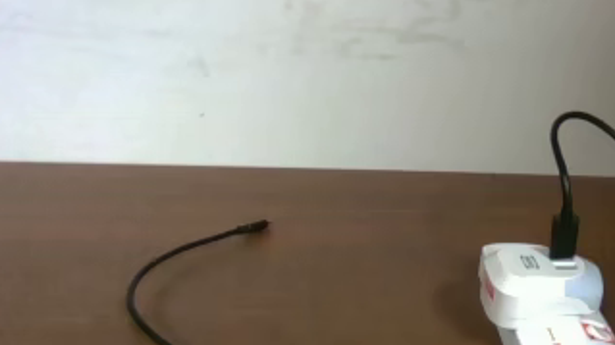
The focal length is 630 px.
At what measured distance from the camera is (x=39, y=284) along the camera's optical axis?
1.453 ft

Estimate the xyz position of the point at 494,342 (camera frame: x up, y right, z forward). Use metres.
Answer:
(-0.108, 0.119, 0.379)

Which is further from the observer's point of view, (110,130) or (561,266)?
(110,130)

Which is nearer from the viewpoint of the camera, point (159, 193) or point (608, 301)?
point (608, 301)

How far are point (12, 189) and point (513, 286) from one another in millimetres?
439

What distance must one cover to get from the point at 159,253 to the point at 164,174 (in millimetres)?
147

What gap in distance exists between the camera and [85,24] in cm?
58.2

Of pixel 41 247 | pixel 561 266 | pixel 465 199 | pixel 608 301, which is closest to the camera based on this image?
pixel 561 266

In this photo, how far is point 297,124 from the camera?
2.010 feet

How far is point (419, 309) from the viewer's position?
41.2cm

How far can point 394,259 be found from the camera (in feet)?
1.553

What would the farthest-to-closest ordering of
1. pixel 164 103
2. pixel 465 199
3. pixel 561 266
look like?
pixel 164 103 > pixel 465 199 > pixel 561 266

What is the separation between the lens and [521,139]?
2.012 ft

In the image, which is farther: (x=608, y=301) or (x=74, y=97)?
(x=74, y=97)

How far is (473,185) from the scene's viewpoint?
0.596 m

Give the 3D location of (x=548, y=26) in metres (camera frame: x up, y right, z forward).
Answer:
(0.135, 0.223, 0.567)

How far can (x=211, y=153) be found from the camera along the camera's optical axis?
2.057ft

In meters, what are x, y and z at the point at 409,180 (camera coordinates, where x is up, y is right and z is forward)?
(-0.008, 0.101, 0.608)

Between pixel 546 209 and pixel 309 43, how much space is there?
263 millimetres

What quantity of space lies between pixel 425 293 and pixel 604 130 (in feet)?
0.998

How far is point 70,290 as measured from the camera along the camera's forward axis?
0.438m

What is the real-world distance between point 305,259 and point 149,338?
0.434 ft

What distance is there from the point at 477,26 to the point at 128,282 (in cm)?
36.9
